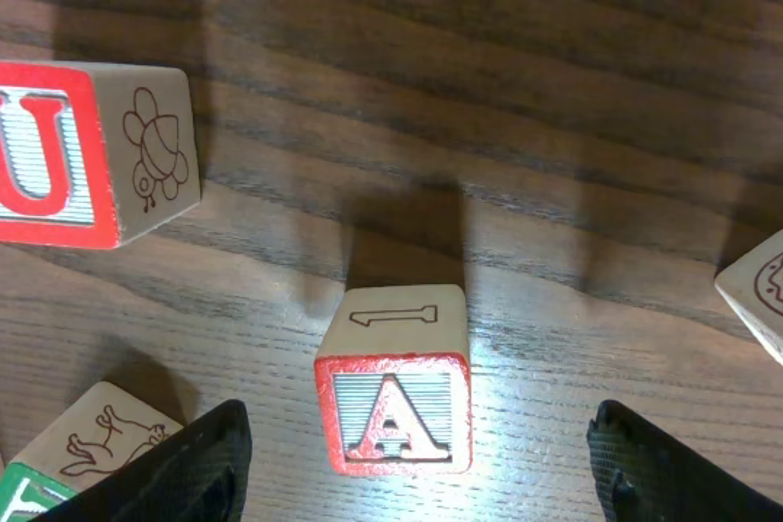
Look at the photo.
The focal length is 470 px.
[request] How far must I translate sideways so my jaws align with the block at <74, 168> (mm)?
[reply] 55 to the left
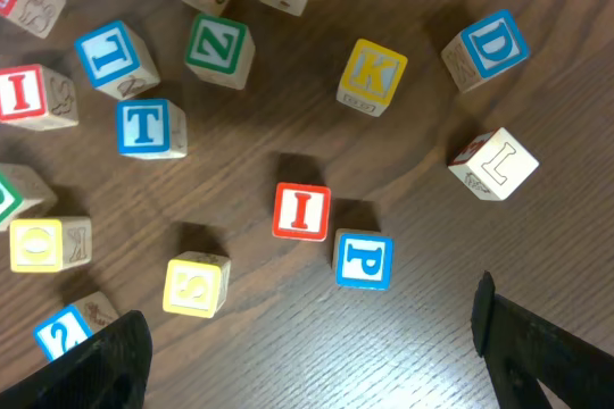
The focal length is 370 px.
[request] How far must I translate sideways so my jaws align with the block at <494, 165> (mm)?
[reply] 105 to the right
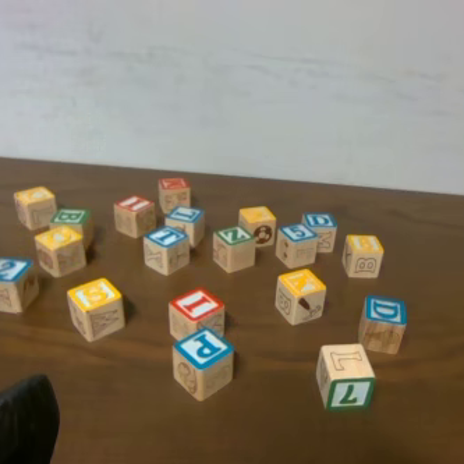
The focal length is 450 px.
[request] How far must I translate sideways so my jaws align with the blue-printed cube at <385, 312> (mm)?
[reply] 79 to the right
